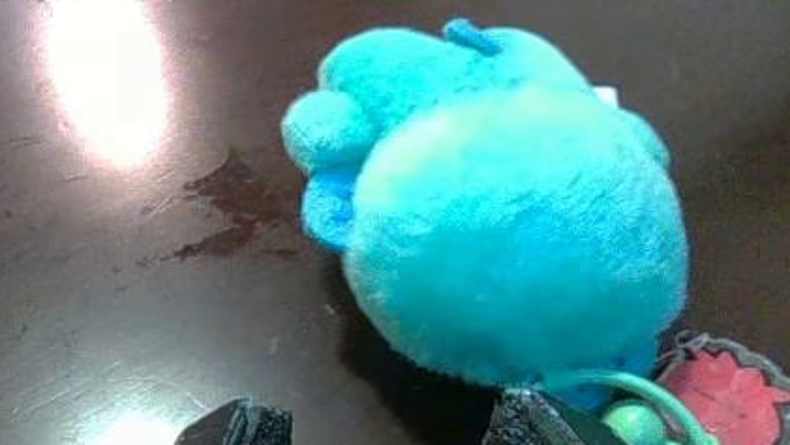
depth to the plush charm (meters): 0.122
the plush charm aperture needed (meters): 0.067
